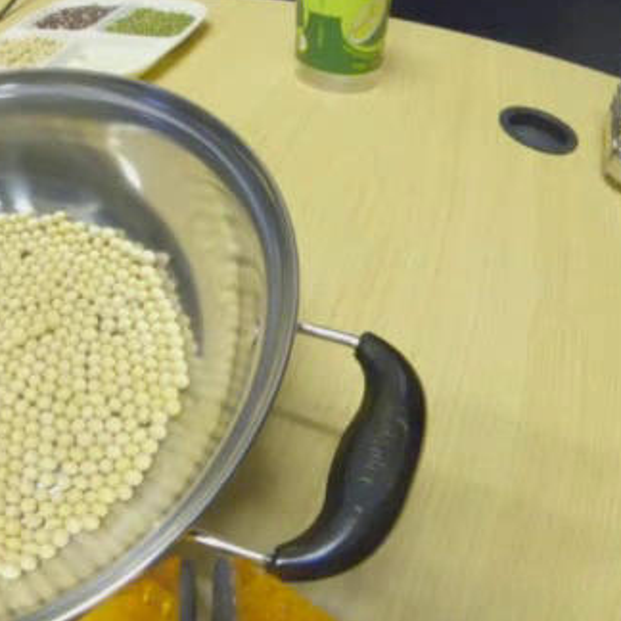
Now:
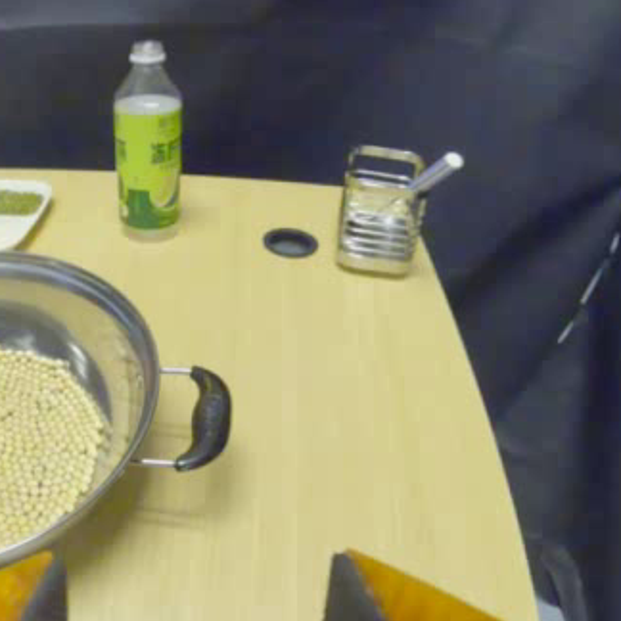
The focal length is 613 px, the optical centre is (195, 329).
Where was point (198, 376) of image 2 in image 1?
[368, 353]
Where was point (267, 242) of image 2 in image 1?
[505, 122]
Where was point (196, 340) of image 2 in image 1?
[383, 250]
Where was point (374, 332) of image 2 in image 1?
out of view
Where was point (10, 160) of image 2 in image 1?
out of view
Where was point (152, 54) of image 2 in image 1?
out of view
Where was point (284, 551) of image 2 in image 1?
out of view
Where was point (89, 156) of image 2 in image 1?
out of view
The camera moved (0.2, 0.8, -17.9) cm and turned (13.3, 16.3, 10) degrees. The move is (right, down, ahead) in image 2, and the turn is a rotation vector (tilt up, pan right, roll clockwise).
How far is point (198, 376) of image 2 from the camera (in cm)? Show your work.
In image 1: (368, 353)
Lens distortion: too large to triangulate
Depth ~ 34.1 cm
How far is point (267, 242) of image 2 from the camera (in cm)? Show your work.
In image 1: (505, 122)
Lens distortion: too large to triangulate
Depth ~ 60.8 cm
